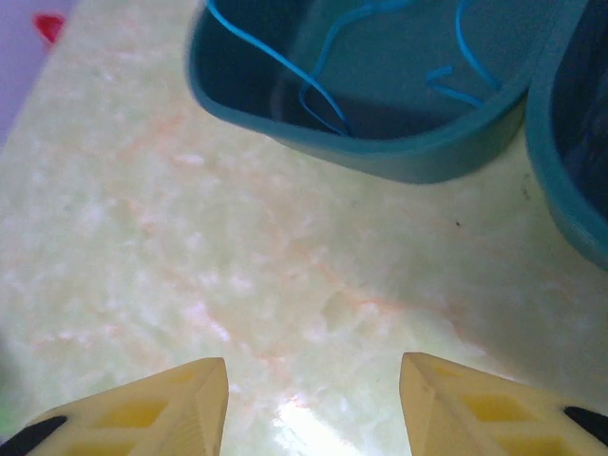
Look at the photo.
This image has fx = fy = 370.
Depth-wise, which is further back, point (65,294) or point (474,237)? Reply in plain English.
Point (65,294) sits farther back.
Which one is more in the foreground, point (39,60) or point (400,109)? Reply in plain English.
point (400,109)
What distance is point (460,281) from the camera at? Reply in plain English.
The depth is 162 mm.
